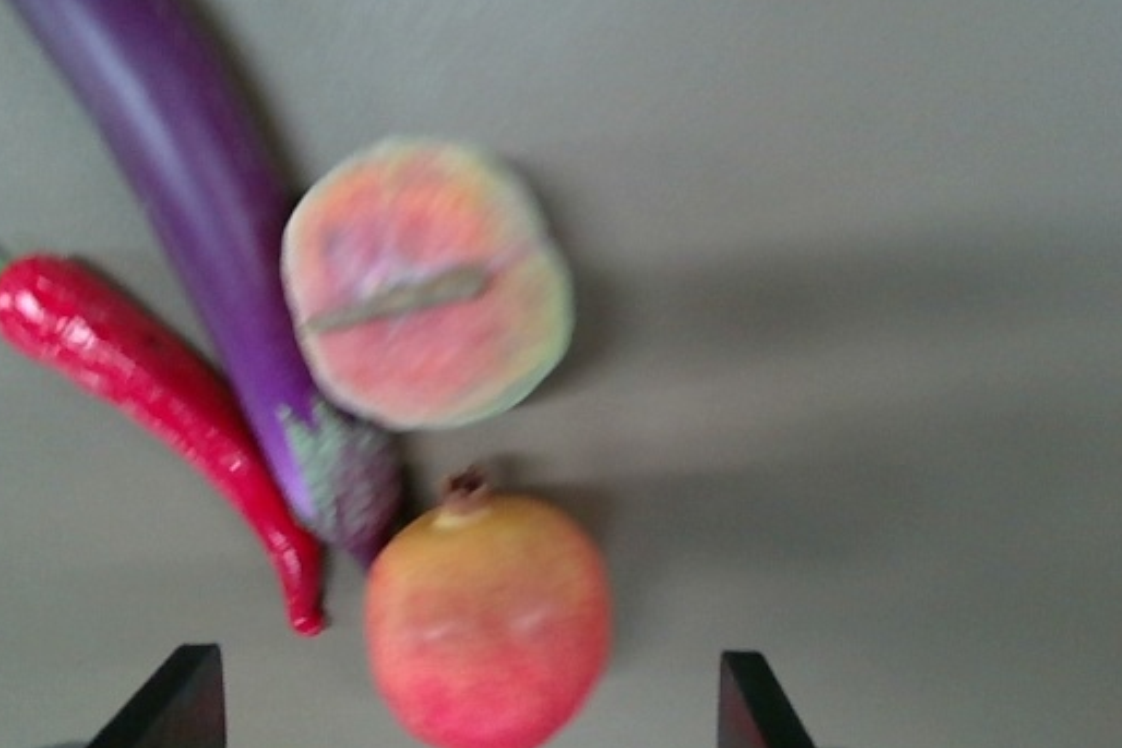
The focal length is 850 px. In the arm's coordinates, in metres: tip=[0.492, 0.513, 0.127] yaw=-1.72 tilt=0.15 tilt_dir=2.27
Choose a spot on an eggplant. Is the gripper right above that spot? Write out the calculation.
Eggplant: at (142, 64)
Spot straight below the gripper: (536, 451)
Gap right in the image ≈ -0.104 m
Gap up in the image ≈ 0.125 m
Image right, in the arm's axes = (cos(yaw), sin(yaw)) = (cos(-1.72), sin(-1.72)) = (-0.149, -0.989)
Image up, in the arm's axes = (-sin(yaw), cos(yaw)) = (0.989, -0.149)
Move = gap right × image right + gap up × image up = -0.104 × (-0.149, -0.989) + 0.125 × (0.989, -0.149) = (0.139, 0.084) m
New position = tip + move = (0.492, 0.513) + (0.139, 0.084) = (0.631, 0.597) m
Length of the move = √(0.139² + 0.084²) = 0.162 m
Lined up (within 0.02 m)? 0.162 ≥ 0.02, so no
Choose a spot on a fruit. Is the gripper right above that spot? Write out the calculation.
Fruit: at (424, 271)
Spot straight below the gripper: (536, 451)
Gap right in the image ≈ -0.021 m
Gap up in the image ≈ 0.071 m
Image right, in the arm's axes = (cos(yaw), sin(yaw)) = (cos(-1.72), sin(-1.72)) = (-0.149, -0.989)
Image up, in the arm's axes = (-sin(yaw), cos(yaw)) = (0.989, -0.149)
Move = gap right × image right + gap up × image up = -0.021 × (-0.149, -0.989) + 0.071 × (0.989, -0.149) = (0.073, 0.010) m
New position = tip + move = (0.492, 0.513) + (0.073, 0.010) = (0.565, 0.523) m
Length of the move = √(0.073² + 0.010²) = 0.074 m
Lined up (within 0.02 m)? 0.074 ≥ 0.02, so no
